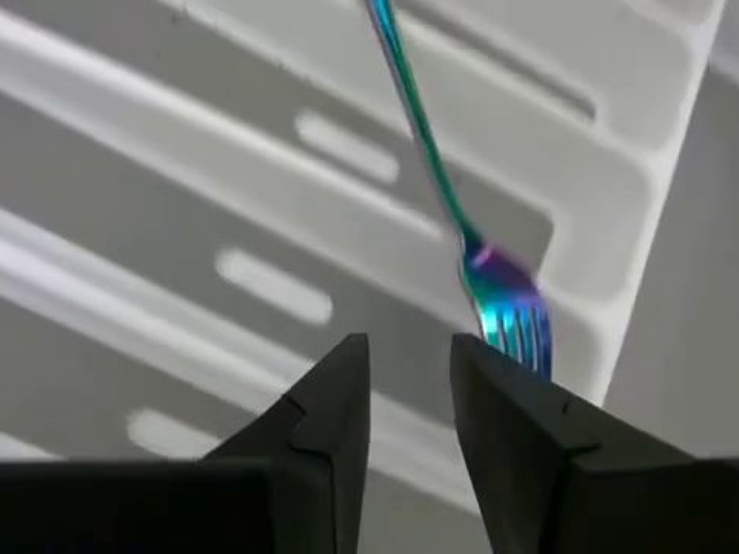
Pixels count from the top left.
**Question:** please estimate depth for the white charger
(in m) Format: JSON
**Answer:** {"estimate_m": null}

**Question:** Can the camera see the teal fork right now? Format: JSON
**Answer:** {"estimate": true}

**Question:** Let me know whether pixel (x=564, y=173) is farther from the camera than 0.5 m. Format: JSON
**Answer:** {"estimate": false}

